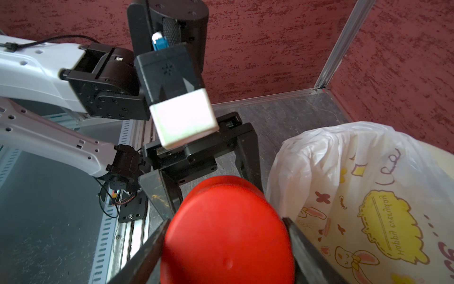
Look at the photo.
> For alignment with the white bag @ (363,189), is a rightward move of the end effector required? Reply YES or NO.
YES
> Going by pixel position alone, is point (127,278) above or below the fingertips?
below
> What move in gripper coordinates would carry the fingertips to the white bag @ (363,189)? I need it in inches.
right 8.1 in, down 3.2 in, forward 4.7 in
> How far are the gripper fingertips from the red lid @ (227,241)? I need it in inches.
~0.8 in
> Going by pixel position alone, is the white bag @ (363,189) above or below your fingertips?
above
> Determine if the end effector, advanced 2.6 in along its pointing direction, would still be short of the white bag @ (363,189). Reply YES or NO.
YES
